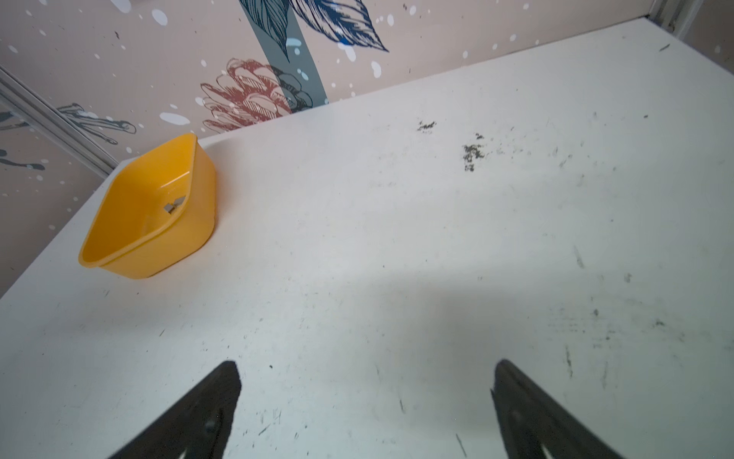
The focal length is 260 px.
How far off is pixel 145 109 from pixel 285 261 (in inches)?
22.07

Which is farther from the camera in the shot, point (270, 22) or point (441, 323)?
point (270, 22)

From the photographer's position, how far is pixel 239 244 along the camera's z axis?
1.187 ft

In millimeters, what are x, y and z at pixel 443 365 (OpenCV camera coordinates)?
(63, 107, 211)

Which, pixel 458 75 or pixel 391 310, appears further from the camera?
pixel 458 75

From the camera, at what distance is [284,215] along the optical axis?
36.9cm

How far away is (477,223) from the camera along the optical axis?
274 millimetres

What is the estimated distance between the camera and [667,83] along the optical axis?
1.005 feet

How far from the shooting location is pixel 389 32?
17.94 inches

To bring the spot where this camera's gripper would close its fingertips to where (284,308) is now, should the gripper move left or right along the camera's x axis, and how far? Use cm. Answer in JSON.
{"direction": "left", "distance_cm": 8.9}

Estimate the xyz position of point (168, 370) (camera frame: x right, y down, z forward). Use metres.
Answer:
(-0.215, 0.148, 0.280)

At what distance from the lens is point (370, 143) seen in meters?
0.41

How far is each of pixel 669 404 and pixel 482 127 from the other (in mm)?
303

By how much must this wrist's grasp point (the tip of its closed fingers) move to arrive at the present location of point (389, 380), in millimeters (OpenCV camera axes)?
(21, 71, 122)

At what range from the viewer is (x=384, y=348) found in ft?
0.76

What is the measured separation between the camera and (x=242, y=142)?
535 mm

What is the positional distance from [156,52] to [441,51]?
546 mm

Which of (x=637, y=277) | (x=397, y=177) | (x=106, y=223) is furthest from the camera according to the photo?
(x=106, y=223)

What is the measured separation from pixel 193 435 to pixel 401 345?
0.596 ft

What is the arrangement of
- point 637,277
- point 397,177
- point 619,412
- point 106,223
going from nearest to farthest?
point 619,412
point 637,277
point 397,177
point 106,223

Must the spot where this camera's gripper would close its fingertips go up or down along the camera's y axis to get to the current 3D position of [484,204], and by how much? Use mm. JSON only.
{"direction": "up", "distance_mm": 72}

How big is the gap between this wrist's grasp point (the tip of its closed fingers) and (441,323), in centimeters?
15.4

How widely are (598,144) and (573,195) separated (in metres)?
0.08

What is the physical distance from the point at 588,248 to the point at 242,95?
0.63m

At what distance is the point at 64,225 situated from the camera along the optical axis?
61.1 centimetres

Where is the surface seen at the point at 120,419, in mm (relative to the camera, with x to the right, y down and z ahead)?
(-252, 186, 264)

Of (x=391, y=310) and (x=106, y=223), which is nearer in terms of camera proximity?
(x=391, y=310)
